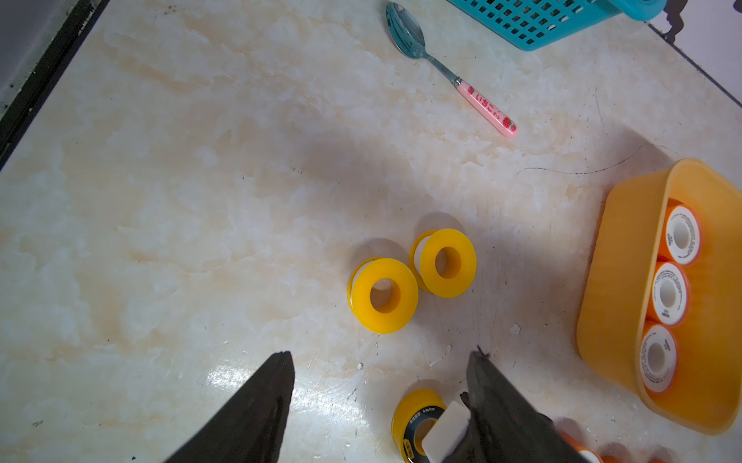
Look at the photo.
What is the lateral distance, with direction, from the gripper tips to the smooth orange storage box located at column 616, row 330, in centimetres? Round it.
Just about 23 centimetres right.
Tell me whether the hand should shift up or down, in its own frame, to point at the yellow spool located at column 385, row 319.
Go down.
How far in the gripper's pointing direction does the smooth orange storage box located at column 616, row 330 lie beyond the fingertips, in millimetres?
I'd say 115 millimetres.
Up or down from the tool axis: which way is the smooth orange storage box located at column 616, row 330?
The gripper should go down.
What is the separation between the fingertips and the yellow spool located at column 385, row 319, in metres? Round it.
That's about 0.12 metres.
